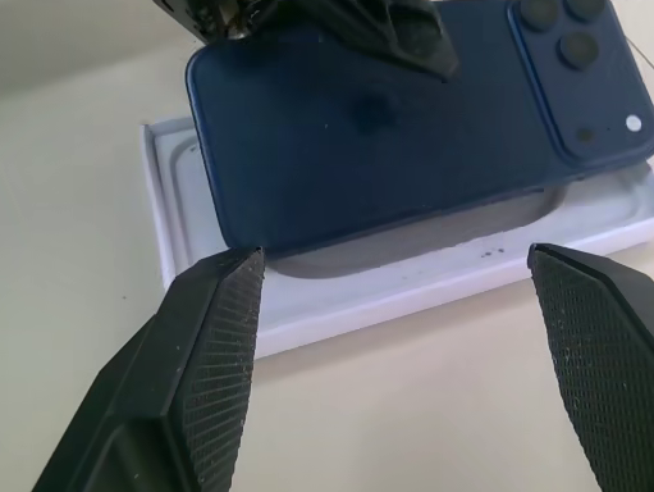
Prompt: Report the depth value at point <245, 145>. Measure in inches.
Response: 6.7 inches

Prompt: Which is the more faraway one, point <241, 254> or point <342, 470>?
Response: point <342, 470>

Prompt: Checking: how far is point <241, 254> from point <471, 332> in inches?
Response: 4.0 inches

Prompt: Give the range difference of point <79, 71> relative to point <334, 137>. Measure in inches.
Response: 2.4 inches

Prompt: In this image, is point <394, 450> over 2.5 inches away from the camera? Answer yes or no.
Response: yes

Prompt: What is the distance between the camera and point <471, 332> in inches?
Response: 6.6 inches

